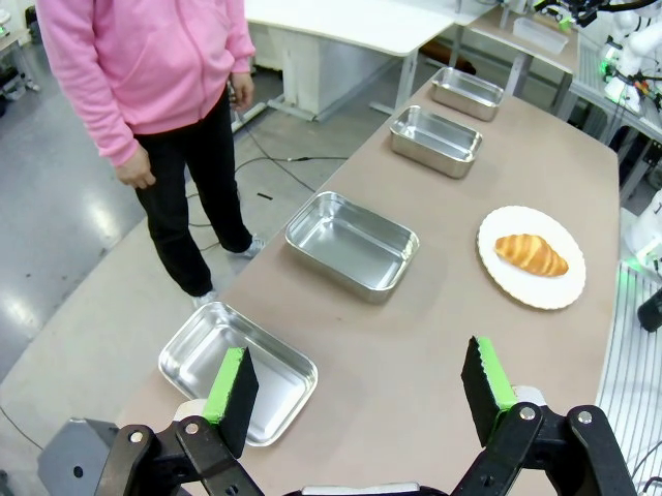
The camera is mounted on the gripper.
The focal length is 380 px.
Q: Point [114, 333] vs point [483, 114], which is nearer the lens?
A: Going with point [483, 114].
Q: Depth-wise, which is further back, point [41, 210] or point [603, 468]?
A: Point [41, 210].
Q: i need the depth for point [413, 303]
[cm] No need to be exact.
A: 56 centimetres, roughly.
